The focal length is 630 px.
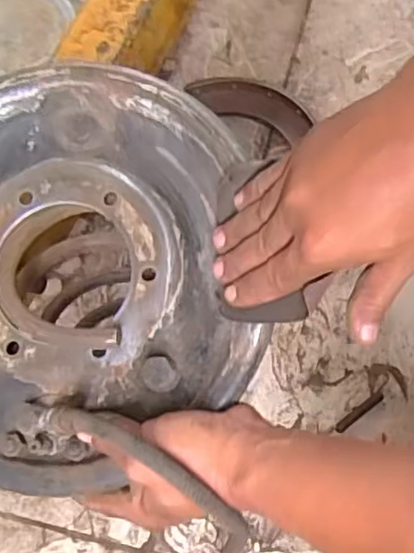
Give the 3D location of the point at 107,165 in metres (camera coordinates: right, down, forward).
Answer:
(-0.062, -0.069, 0.429)

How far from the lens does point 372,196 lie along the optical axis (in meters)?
0.293

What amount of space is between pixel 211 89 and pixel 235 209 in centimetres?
45.8

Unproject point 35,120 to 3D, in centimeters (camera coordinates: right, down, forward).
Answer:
(-11.1, -10.0, 44.9)

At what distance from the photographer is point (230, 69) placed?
2.814ft

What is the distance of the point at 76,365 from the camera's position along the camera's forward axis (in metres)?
0.398

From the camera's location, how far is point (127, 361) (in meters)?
0.392

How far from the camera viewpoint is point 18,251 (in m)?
0.421

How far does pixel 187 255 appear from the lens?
0.413 metres

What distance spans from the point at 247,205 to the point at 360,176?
0.325ft

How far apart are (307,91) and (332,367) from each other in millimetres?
375

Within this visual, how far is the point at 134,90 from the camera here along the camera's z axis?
0.425m

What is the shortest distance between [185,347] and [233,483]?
0.315 feet

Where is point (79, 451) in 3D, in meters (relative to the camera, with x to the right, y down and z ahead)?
(-0.076, 0.107, 0.379)

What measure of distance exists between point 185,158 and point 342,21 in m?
0.567

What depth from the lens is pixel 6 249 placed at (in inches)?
16.63

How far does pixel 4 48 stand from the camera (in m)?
0.769
